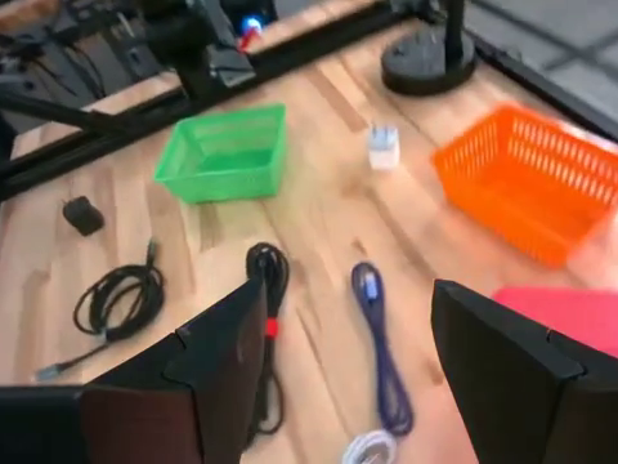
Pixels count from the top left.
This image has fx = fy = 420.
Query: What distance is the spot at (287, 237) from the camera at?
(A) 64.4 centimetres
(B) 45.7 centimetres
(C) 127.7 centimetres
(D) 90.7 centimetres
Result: B
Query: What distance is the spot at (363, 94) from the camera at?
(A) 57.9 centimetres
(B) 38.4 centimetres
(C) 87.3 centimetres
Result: A
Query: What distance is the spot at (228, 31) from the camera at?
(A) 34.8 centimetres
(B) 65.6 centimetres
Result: B
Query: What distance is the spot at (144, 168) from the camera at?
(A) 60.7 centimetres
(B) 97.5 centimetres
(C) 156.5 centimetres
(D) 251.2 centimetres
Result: A
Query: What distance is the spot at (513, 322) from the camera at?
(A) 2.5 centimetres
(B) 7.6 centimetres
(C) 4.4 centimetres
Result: B
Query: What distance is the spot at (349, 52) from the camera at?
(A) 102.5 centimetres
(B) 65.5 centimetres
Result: B
